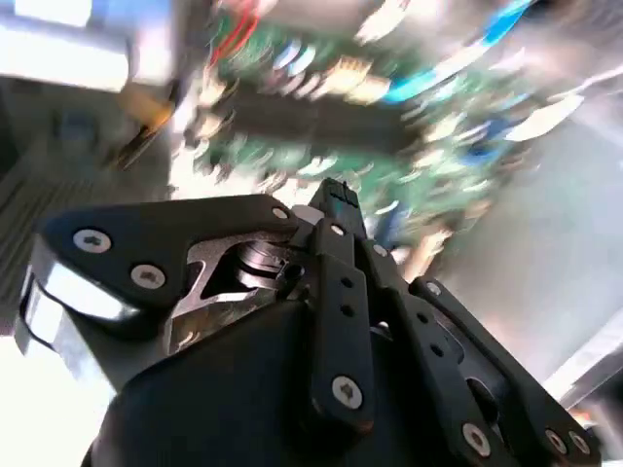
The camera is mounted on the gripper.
Find the distance between the spot at pixel (152, 215) and the spot at pixel (512, 395). [cm]
9.3
Depth check: is the spot at pixel (178, 186) in front of the spot at pixel (512, 395) from the camera's point of view?
No
Which is closer to where the photo was taken from, the spot at pixel (152, 215) or the spot at pixel (311, 194)?
spot at pixel (152, 215)
The spot at pixel (510, 418) closer than 14 cm to the lens?
Yes
Please tell me the depth of the spot at pixel (561, 71) as seen from the camera. [cm]
24.9
Does the spot at pixel (428, 331) sit beyond the 6 cm mark from the camera?
Yes
What's the length of the vector from the spot at pixel (178, 186) to the spot at pixel (561, 71) in cm?
26.5
